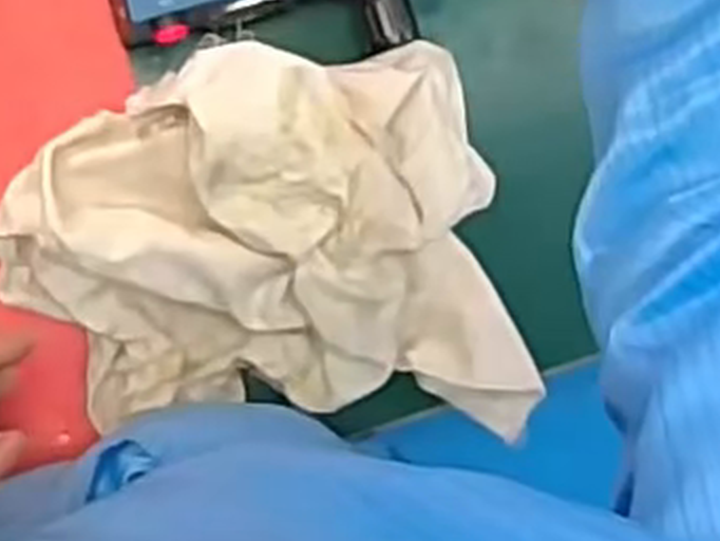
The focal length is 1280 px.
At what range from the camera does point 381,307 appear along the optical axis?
1.934 feet

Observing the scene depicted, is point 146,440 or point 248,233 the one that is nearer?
point 146,440

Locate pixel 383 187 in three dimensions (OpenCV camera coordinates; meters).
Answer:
(0.010, -0.036, 0.549)

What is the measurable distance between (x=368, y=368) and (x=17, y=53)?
0.778ft

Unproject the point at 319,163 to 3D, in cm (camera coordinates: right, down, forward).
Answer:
(-1.7, -4.4, 53.0)

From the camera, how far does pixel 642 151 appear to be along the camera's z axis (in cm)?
40.2

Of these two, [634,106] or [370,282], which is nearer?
[634,106]

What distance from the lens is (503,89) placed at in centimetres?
68.6

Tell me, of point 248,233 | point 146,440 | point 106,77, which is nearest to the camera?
point 146,440

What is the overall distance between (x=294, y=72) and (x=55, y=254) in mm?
143

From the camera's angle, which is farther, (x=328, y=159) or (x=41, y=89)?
(x=41, y=89)

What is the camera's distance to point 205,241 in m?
0.576

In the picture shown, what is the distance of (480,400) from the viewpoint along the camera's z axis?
680mm

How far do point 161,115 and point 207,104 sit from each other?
0.059 m

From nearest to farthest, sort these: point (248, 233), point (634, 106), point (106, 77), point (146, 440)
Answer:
point (634, 106) < point (146, 440) < point (248, 233) < point (106, 77)

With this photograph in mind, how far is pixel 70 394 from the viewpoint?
630 millimetres

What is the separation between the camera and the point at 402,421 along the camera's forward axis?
680 mm

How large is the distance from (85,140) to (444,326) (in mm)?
209

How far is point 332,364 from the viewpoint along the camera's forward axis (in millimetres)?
630

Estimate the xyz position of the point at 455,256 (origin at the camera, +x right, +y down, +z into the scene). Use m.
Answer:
(0.049, -0.007, 0.664)

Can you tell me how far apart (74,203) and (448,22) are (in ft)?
0.784

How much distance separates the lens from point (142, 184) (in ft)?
1.874

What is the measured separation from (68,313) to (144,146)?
94mm
